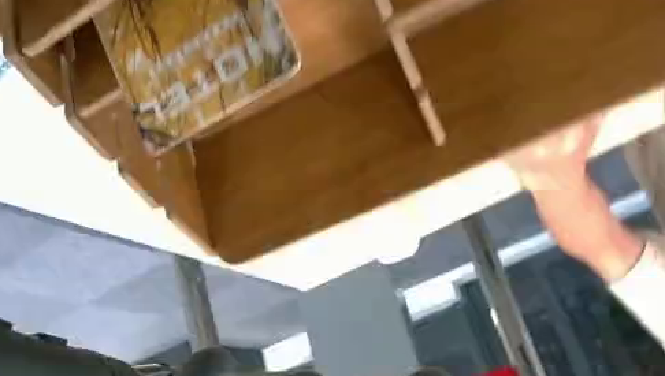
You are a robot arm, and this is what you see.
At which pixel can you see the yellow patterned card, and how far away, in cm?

196,29, 17.8 cm

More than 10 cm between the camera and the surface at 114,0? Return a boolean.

True

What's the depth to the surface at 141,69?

Around 18.2 cm.

